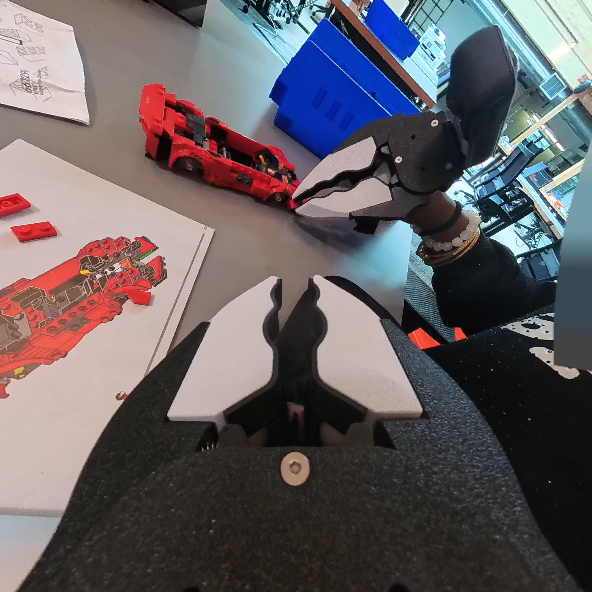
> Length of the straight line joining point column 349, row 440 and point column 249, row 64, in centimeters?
57.1 cm
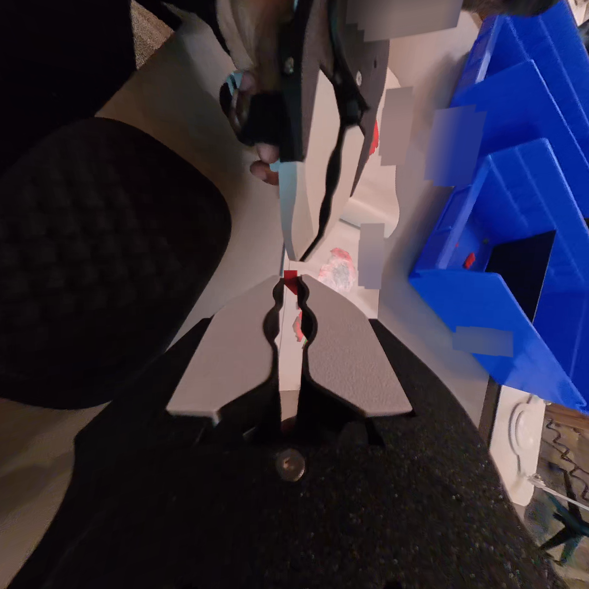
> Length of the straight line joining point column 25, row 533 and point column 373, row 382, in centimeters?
22.8 cm
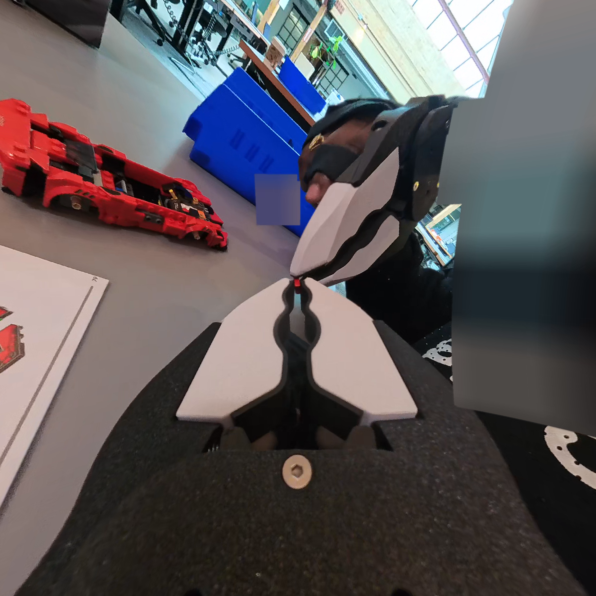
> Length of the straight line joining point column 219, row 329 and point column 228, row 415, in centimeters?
3.6 cm
